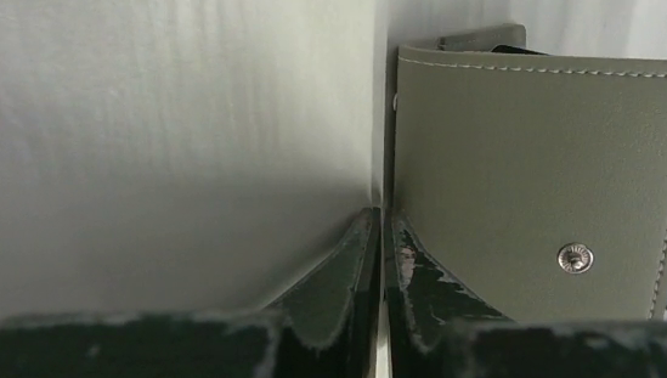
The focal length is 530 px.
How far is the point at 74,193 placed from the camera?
0.088 metres

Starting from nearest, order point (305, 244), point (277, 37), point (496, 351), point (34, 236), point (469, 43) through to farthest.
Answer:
point (496, 351) < point (34, 236) < point (277, 37) < point (305, 244) < point (469, 43)

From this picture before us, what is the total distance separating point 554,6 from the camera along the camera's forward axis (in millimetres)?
216

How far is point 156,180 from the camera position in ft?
0.323

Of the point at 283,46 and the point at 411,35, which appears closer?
the point at 283,46

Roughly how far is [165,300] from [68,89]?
0.150ft

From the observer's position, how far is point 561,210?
127 millimetres

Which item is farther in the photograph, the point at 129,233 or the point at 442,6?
the point at 442,6

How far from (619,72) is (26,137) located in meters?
0.115

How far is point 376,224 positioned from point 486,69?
4.6cm

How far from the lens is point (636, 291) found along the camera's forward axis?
0.417 feet

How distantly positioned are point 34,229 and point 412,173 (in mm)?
89

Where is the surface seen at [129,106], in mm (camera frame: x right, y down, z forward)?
(-34, -14, 90)

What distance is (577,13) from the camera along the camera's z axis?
0.786ft

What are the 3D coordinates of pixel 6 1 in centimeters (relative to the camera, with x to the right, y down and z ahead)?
(-4.4, -2.5, 7.3)

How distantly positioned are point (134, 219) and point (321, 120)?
0.048 m

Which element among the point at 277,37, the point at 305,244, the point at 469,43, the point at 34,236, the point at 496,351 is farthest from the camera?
the point at 469,43

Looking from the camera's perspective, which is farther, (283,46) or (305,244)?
(305,244)

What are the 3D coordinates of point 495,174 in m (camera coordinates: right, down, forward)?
(0.041, -0.004, 0.130)

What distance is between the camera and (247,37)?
4.06 inches

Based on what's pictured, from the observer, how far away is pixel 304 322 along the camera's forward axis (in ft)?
0.245

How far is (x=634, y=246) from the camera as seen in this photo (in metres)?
0.124

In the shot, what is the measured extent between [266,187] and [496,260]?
64 millimetres
